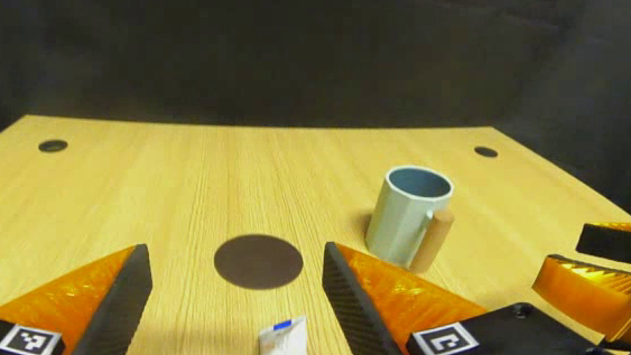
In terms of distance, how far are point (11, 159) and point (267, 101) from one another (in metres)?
0.476

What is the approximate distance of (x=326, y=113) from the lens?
2.333 ft

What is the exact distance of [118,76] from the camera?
1.814 ft

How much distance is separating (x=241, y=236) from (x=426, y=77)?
21.28 inches

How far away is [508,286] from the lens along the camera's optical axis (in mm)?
369

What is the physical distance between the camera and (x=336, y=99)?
0.695m

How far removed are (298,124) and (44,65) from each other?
526mm

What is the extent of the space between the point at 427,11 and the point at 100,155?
0.666m

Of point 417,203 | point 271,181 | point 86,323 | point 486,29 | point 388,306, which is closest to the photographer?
point 86,323

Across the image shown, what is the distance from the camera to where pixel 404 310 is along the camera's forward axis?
0.364ft

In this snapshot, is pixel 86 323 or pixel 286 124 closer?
pixel 86 323

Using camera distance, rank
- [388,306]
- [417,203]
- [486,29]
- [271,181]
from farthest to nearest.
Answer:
[486,29] > [271,181] > [417,203] > [388,306]

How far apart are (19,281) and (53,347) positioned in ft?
0.960

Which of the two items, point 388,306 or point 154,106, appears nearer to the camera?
point 388,306

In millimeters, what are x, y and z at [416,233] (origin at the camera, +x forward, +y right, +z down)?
(368, 107, 70)

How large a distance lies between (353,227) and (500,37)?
0.603 meters

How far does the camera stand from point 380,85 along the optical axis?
0.698 metres

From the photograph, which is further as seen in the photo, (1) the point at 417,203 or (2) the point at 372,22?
(2) the point at 372,22

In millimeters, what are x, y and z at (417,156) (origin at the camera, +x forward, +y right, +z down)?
(658, 192, -38)

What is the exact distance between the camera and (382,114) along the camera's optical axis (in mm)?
745

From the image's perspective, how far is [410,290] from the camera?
123 mm

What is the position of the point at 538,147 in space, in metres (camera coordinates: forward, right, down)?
(0.968, 0.703, -0.056)

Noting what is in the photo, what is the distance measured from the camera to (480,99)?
31.02 inches
